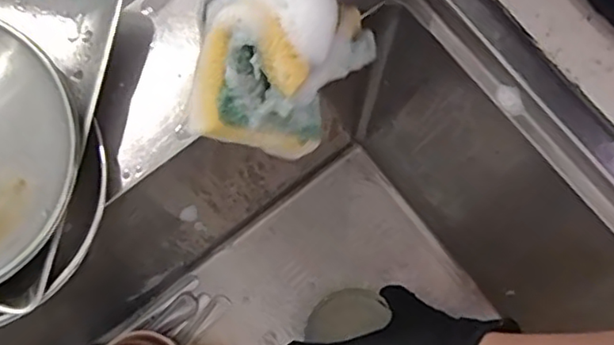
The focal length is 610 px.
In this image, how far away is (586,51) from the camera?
14.77 inches

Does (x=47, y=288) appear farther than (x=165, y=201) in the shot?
No

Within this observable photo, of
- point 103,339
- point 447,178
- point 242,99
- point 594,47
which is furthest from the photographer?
point 103,339

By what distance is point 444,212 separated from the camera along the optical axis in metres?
0.601

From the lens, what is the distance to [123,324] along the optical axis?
0.620 meters

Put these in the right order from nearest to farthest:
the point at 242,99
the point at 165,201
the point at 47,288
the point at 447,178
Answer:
the point at 242,99
the point at 47,288
the point at 165,201
the point at 447,178

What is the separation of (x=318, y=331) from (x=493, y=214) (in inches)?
7.41

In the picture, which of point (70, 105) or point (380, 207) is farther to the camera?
point (380, 207)

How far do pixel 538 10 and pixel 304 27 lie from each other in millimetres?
181

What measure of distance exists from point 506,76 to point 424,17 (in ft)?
0.205

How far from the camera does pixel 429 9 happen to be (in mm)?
389

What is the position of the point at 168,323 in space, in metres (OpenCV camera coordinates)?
(-0.144, 0.156, 0.622)

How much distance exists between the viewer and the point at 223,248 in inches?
24.97

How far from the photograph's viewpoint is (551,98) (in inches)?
14.46

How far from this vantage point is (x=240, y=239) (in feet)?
2.091

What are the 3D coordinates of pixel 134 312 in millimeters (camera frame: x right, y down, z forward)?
(-180, 146, 622)

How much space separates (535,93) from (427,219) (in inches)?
11.14

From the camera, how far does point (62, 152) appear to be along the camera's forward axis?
0.344 meters

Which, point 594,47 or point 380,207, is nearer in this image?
point 594,47

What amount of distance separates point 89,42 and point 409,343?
303 millimetres

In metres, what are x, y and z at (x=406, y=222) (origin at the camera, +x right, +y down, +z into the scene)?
(0.103, 0.053, 0.653)

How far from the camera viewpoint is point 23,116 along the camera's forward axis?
13.87 inches

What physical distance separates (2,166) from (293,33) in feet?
0.640
